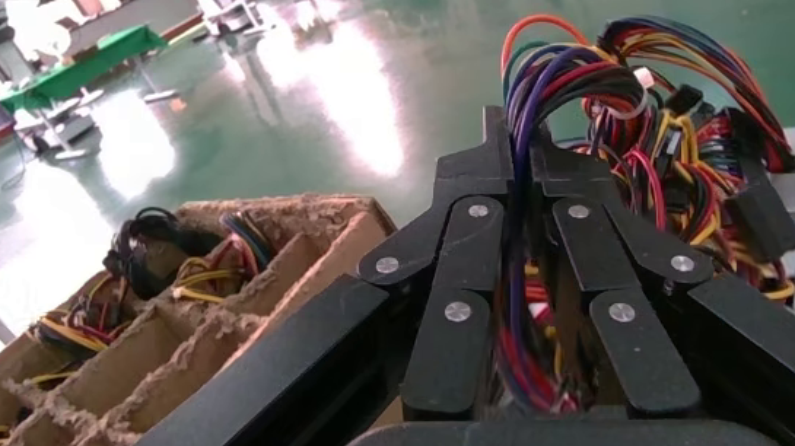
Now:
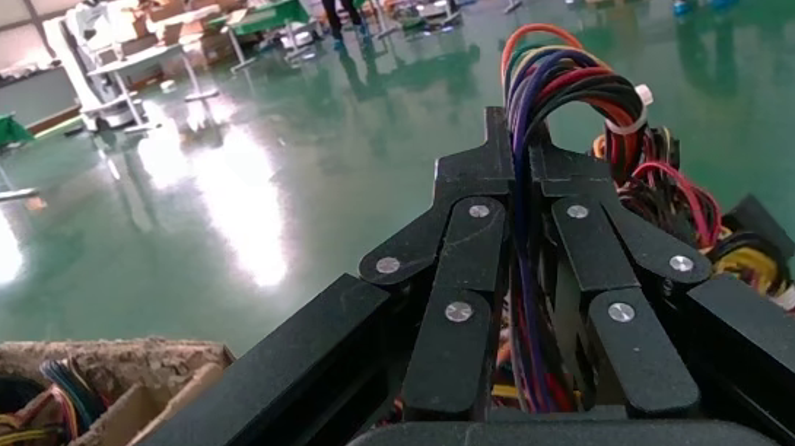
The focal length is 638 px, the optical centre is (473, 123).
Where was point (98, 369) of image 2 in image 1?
[265, 221]
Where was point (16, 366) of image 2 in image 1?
[198, 221]
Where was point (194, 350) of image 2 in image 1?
[346, 202]
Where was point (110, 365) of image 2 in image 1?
[275, 217]
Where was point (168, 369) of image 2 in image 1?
[325, 219]
